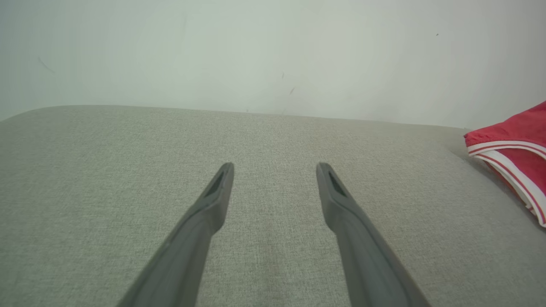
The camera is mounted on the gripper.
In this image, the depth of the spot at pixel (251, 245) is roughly 17.2 cm.
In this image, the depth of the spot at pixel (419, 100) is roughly 63.9 cm.
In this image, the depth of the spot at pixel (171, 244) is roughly 6.4 cm.
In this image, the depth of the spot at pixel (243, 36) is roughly 46.9 cm.
